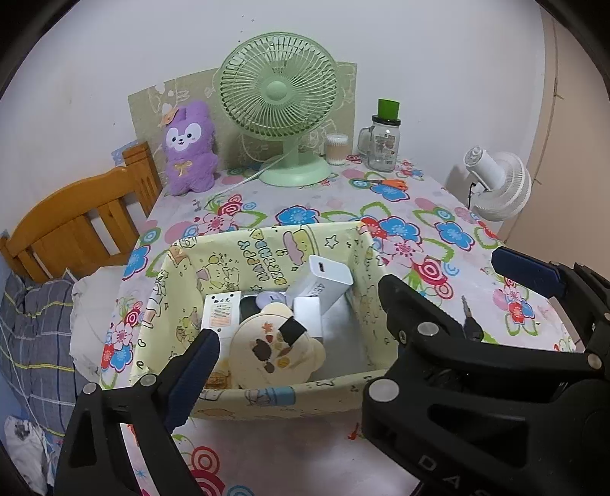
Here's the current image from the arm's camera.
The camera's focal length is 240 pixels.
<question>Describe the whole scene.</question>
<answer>A table with a flowery cloth stands beside a bed, and a fabric-lined bin on it holds several small items, some of them white. Behind the bin are a fan, a purple plush toy and a glass jar with a green lid, and a smaller white fan is off to the right. Black gripper parts reach in from the lower edges of the view.</answer>
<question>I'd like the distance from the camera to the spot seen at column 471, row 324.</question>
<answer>23.2 centimeters</answer>
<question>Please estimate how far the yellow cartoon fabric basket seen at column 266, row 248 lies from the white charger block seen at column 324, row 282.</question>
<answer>6.6 centimeters</answer>
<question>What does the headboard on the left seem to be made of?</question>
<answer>It seems to be made of wood.</answer>
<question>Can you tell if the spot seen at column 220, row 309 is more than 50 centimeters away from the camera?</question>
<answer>No</answer>
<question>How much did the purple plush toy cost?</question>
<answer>The photo doesn't show a price, so I can't tell what it cost.</answer>
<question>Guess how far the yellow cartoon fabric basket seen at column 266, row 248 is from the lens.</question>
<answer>23.0 centimeters</answer>
